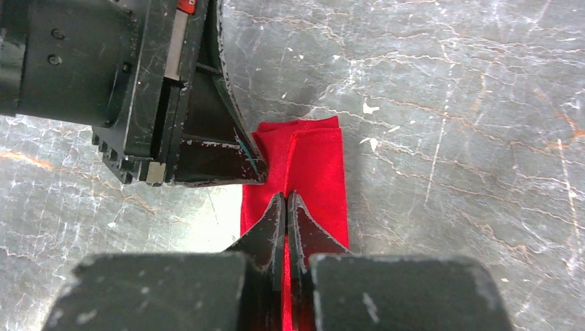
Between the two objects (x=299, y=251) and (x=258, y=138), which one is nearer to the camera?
(x=299, y=251)

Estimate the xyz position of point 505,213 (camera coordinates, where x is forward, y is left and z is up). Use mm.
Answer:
(194, -141, -31)

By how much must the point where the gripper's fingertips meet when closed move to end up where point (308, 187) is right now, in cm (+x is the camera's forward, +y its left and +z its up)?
(4.1, -1.2, 0.3)

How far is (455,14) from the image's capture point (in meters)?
0.21

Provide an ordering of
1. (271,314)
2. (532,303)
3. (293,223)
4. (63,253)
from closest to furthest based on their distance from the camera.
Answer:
(271,314)
(293,223)
(532,303)
(63,253)

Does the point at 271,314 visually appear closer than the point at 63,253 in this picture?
Yes

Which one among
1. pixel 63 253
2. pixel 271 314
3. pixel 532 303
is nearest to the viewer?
pixel 271 314

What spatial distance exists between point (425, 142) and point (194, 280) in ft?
0.67

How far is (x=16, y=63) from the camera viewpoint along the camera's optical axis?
10.0 centimetres

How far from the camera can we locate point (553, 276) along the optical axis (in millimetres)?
188

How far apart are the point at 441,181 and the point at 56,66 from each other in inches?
8.49

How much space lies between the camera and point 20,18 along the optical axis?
9.8cm

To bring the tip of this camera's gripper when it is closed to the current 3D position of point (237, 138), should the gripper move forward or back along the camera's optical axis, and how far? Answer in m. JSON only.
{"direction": "forward", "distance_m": 0.034}

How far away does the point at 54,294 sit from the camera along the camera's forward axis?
0.25 m

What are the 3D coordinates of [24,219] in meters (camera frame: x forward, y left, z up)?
(0.264, 0.238, -0.047)

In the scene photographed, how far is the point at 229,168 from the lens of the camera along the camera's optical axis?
0.18 meters

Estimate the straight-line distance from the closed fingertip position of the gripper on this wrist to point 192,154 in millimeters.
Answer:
58

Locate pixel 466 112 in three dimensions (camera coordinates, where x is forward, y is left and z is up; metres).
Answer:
(0.202, -0.120, 0.037)

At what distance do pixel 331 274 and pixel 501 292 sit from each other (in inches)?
8.61

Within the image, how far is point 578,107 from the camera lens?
0.19 metres

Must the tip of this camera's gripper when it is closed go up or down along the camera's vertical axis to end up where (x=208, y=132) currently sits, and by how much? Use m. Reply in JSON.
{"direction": "up", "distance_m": 0.036}

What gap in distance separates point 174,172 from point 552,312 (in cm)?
24.2

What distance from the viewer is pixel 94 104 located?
0.394 ft

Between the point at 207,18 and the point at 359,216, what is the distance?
155mm

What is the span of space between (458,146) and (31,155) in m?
0.35

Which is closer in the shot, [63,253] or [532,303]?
[532,303]

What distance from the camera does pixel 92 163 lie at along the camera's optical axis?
25.4 cm
